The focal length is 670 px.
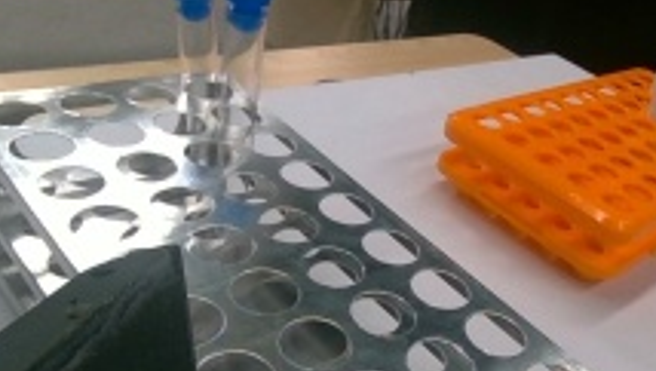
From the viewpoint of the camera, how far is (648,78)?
1.615ft

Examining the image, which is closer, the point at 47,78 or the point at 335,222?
the point at 335,222

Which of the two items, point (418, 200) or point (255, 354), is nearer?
point (255, 354)

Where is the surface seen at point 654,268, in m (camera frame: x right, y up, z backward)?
(0.188, -0.047, -0.358)

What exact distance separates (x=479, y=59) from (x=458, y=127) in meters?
0.318

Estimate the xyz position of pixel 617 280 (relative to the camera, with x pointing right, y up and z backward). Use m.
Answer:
(0.159, -0.051, -0.343)

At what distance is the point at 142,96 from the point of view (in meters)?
0.273

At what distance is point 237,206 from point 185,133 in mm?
49

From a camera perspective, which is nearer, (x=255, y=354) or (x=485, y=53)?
(x=255, y=354)

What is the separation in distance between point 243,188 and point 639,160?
0.246 m

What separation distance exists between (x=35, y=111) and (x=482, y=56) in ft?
1.641

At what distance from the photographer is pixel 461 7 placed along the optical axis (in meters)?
1.520

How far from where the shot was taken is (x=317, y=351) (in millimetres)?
170

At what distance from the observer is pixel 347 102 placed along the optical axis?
479 mm

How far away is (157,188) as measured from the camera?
221 millimetres

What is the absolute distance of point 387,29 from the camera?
2.005 meters

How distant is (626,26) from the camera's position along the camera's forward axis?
1243 mm
